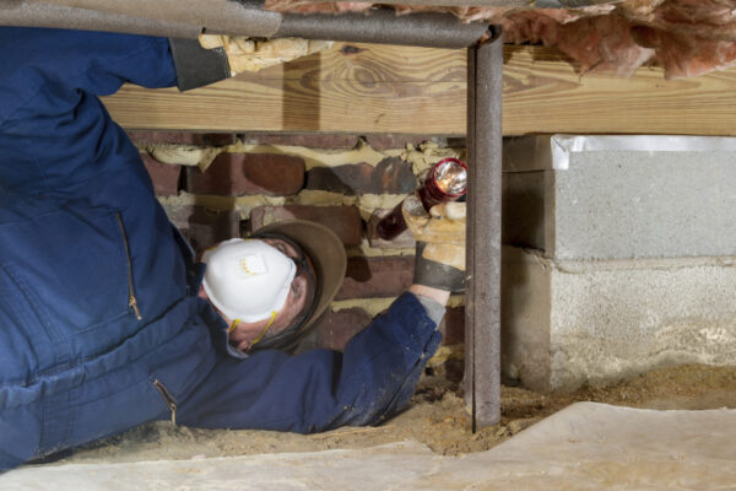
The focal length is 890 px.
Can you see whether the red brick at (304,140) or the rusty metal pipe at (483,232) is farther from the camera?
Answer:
red brick
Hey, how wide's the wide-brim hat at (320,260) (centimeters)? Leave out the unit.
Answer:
20.7
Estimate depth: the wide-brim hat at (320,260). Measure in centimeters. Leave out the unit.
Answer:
174.5
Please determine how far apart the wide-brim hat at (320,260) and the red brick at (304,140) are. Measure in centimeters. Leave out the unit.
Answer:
23.7
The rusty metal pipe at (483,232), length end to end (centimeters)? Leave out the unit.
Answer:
57.5
